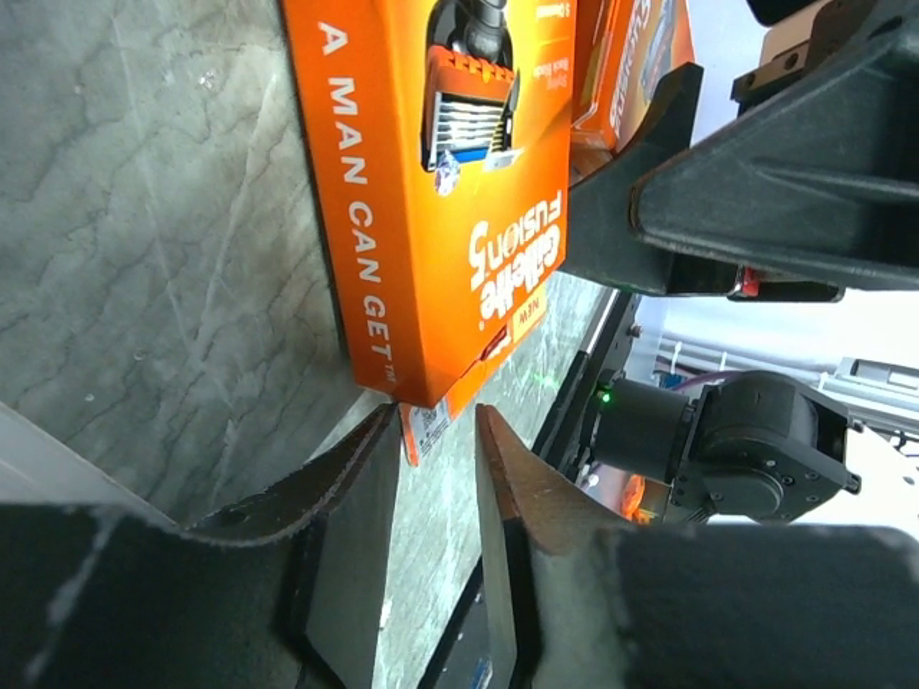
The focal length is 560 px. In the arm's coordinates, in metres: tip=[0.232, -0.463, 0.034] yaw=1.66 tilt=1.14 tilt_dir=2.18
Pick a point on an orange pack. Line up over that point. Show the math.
Orange pack: pixel (435, 104)
Spot straight below the gripper: (409, 407)
Error right in the picture ≈ -0.004 m
Error up in the picture ≈ 0.076 m
Picture right, in the arm's axes = (cos(yaw), sin(yaw)) = (cos(1.66), sin(1.66)) = (-0.089, 0.996)
Picture up, in the arm's axes = (-sin(yaw), cos(yaw)) = (-0.996, -0.089)
Move = error right * picture right + error up * picture up = -0.004 * (-0.089, 0.996) + 0.076 * (-0.996, -0.089) = (-0.075, -0.011) m
Goal = tip + move = (0.232, -0.463) + (-0.075, -0.011) = (0.157, -0.474) m
Length of the move = sqrt((-0.075)^2 + (-0.011)^2) = 0.076 m
Lined up to begin with (within 0.02 m)? 0.076 >= 0.02, so no
